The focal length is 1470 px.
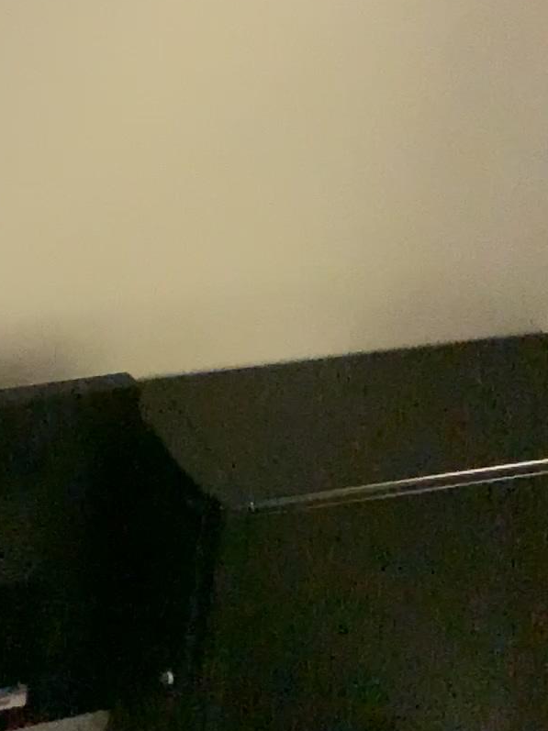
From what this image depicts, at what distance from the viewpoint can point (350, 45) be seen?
4.17ft

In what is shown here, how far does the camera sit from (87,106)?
1.20m

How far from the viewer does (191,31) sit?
1.20 metres

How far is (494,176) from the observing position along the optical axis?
141 centimetres

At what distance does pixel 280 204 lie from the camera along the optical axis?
1.32m

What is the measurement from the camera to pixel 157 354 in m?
1.35

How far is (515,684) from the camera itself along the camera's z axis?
5.22 ft

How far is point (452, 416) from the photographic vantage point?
1473mm
